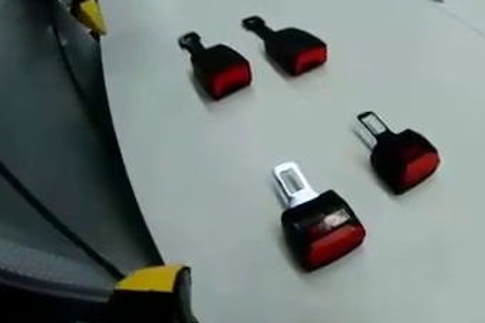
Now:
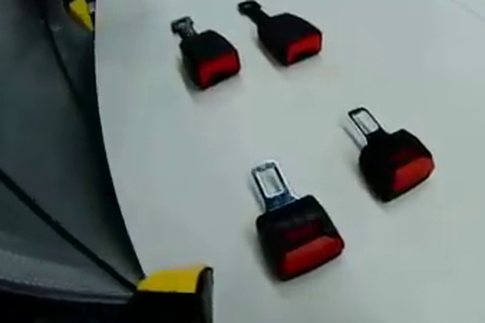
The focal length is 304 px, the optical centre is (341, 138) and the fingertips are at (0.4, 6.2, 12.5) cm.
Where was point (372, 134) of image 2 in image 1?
[381, 134]
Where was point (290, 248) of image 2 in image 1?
[316, 238]
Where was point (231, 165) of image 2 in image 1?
[249, 169]
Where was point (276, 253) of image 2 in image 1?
[301, 245]
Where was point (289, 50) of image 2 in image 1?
[296, 62]
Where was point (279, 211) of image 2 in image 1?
[302, 206]
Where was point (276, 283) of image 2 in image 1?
[302, 273]
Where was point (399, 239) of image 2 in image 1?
[413, 228]
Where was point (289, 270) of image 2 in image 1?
[314, 260]
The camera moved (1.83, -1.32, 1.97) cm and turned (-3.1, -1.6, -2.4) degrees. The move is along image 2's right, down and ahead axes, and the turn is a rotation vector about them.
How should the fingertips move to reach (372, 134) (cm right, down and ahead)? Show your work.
Match in image 1: (381, 134)
Lens distortion: small
Corrected for the turn = (381, 134) rotated by (3.1, 1.6, 2.4) degrees = (390, 119)
Shift in x = 390 - 372 = 18 px
Pixels from centre = 390 - 341 = 49 px
Depth = (focal length × move right - pixels from centre × move ahead) / shift = (304 × 1.83 - 49 × 1.97) / 18 = (556.32 - 96.53) / 18 = 459.79 / 18 = 25.5 cm
Right of the camera = (x - centre x) × depth / focal length = (372 - 341) × 25.5 / 304 = 2.6 cm
Down from the camera = (y - centre y) × depth / focal length = (134 - 138) × 25.5 / 304 = -0.3 cm
Offset = (right, down, depth) - fingertips = (2.6, -0.3, 25.5) - (0.4, 6.2, 12.5) = (2.2, -6.5, 13.0) cm
Is that point where the fingertips would close? no
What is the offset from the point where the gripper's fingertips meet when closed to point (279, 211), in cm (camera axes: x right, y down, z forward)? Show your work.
Match in image 1: (302, 206)
Lens distortion: small
Corrected for the turn = (302, 206) rotated by (3.1, 1.6, 2.4) degrees = (309, 187)
Shift in x = 309 - 279 = 30 px
Pixels from centre = 309 - 341 = -32 px
Depth = (focal length × move right - pixels from centre × move ahead) / shift = (304 × 1.83 - (-32) × 1.97) / 30 = (556.32 - (-63.04)) / 30 = 619.36 / 30 = 20.6 cm
Right of the camera ≈ -4.4 cm
Down from the camera ≈ 5.1 cm
Offset = (right, down, depth) - fingertips = (-4.4, 5.1, 20.6) - (0.4, 6.2, 12.5) = (-4.8, -1.1, 8.1) cm
Is that point where the fingertips would close? no
